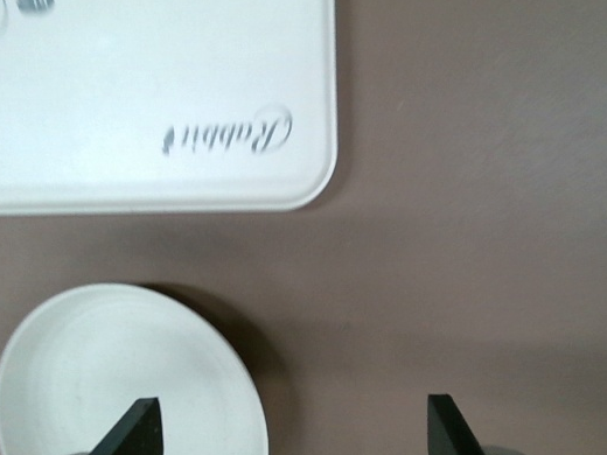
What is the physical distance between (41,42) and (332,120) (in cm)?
19.5

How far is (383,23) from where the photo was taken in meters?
0.256

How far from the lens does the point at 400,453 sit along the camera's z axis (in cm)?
27.4

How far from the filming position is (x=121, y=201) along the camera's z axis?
0.976 ft

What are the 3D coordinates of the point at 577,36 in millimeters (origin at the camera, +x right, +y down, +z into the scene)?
(145, -101, 234)

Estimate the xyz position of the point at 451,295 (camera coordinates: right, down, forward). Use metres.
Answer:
(0.087, 0.040, 0.259)

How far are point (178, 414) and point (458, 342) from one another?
191 mm

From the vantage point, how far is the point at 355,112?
26.3cm

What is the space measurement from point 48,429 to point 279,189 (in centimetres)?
24.2

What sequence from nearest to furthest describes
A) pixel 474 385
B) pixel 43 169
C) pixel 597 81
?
pixel 597 81, pixel 474 385, pixel 43 169

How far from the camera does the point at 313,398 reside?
0.285 m

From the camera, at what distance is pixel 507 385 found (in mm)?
256

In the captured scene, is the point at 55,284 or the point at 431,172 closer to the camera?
the point at 431,172

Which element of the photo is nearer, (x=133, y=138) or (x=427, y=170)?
(x=427, y=170)

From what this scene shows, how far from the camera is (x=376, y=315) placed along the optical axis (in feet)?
0.887

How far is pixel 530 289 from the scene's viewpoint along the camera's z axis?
0.249 m

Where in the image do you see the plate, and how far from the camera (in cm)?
(99, 389), 31.8 cm

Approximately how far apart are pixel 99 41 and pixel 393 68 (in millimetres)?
183
